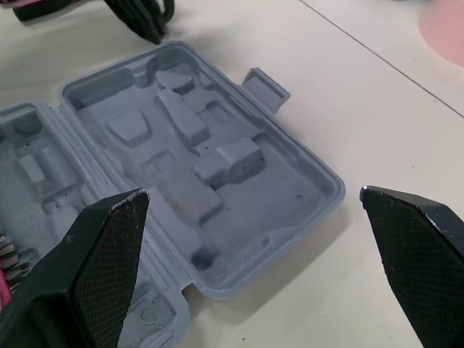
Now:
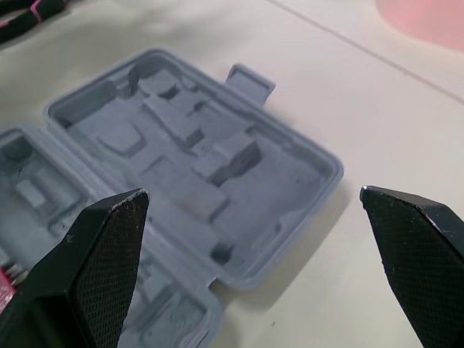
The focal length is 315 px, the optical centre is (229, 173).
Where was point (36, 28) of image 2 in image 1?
[69, 6]
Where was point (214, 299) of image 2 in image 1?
[185, 304]
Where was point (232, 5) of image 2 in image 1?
[266, 7]
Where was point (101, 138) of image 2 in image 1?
[109, 124]
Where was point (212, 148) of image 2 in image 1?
[216, 150]
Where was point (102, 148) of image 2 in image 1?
[108, 134]
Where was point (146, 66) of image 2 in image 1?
[167, 58]
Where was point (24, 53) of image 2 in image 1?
[54, 30]
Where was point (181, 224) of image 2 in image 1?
[169, 223]
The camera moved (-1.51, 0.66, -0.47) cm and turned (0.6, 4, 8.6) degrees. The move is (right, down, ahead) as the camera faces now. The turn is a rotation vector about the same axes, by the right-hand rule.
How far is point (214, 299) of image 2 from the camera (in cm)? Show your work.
Same point in image 1: (185, 304)
Lens distortion: small
Without the rotation = (185, 304) rotated by (-0.6, -4, -8.6) degrees = (183, 316)
Shift in x = 183 − 214 = -31 px
Pixels from centre = 183 − 229 = -46 px
Depth = (focal length × move right − pixels from centre × move ahead) ÷ shift = (315 × (-1.51) − (-46) × (-0.47)) ÷ (-31) = (-475.65 − 21.62) ÷ (-31) = -497.27 ÷ (-31) = 16.0 cm
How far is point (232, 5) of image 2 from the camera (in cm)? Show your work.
Same point in image 1: (266, 7)
Lens distortion: small
Without the rotation = (266, 7) rotated by (-0.6, -4, -8.6) degrees = (219, 10)
Shift in x = 219 − 232 = -13 px
Pixels from centre = 219 − 229 = -10 px
Depth = (focal length × move right − pixels from centre × move ahead) ÷ shift = (315 × (-1.51) − (-10) × (-0.47)) ÷ (-13) = (-475.65 − 4.7) ÷ (-13) = -480.35 ÷ (-13) = 37.0 cm
